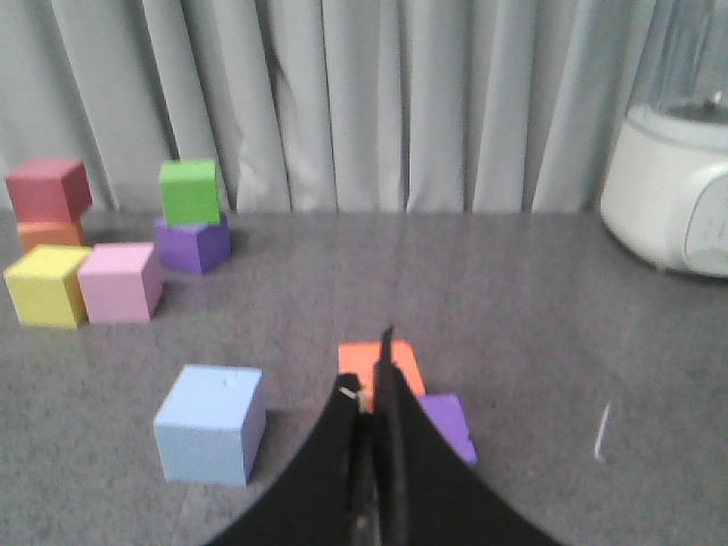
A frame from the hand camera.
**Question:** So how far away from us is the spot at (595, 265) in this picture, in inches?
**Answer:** 27.4 in.

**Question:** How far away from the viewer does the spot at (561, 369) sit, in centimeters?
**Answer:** 52.4 cm.

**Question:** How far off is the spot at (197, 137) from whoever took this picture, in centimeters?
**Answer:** 77.6 cm.

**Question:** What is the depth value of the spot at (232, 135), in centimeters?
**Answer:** 80.1 cm.

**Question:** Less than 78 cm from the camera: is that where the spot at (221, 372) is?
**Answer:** Yes.

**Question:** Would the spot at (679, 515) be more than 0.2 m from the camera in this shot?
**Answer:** Yes.

